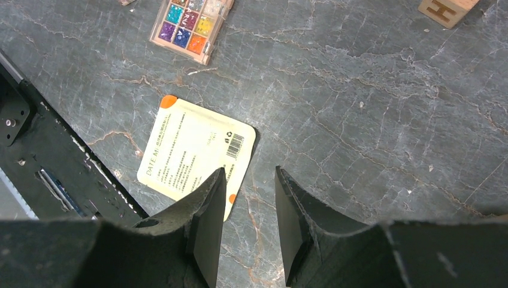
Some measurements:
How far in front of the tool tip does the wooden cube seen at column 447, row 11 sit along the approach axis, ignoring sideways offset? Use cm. 10.9 cm.
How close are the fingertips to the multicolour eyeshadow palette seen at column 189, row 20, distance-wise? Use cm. 19.4 cm.
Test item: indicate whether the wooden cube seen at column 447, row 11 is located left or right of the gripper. Right.
